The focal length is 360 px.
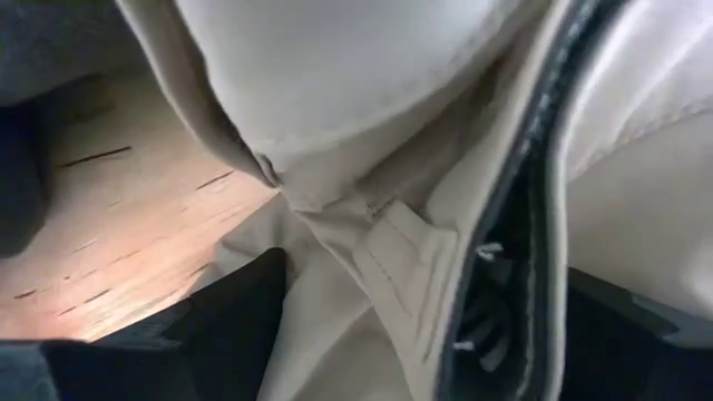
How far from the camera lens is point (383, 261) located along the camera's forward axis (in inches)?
3.40

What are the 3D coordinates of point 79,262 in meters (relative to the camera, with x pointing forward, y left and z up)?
(0.098, 0.077, -0.016)

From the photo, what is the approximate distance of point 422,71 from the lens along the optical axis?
0.07 m

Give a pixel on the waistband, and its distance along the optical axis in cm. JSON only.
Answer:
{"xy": [389, 256], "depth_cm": 8.6}

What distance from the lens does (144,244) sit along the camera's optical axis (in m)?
0.10

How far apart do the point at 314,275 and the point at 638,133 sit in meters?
0.09

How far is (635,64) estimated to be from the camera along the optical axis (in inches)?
3.28

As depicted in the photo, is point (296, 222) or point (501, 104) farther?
point (296, 222)

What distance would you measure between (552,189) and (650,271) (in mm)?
44

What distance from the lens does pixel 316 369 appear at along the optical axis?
0.09 meters

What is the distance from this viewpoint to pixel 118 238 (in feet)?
0.32

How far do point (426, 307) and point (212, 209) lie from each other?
0.205 feet

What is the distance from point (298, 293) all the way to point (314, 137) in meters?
0.04

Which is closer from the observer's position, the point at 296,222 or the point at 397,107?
the point at 397,107

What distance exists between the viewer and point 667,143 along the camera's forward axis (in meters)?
0.09

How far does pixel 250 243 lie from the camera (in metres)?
0.10

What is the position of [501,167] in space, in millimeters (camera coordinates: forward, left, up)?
(72, -28, 7)

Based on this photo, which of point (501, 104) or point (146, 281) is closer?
point (501, 104)
